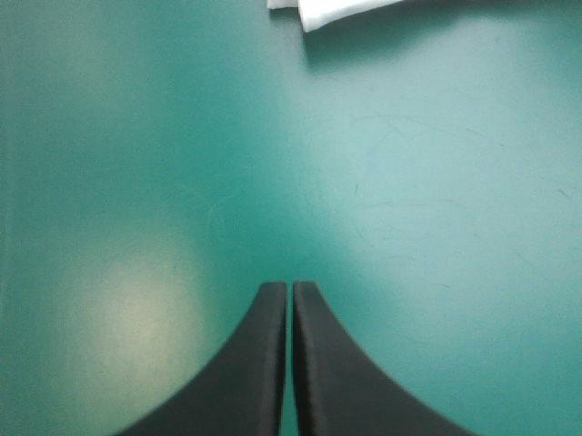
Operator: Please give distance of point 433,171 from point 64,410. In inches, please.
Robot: 9.9 in
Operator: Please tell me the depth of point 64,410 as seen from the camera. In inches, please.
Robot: 10.2 in
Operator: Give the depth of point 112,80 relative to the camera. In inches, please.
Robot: 11.1 in
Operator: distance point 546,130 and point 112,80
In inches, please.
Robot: 10.1 in
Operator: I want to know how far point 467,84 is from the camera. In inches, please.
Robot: 10.3 in
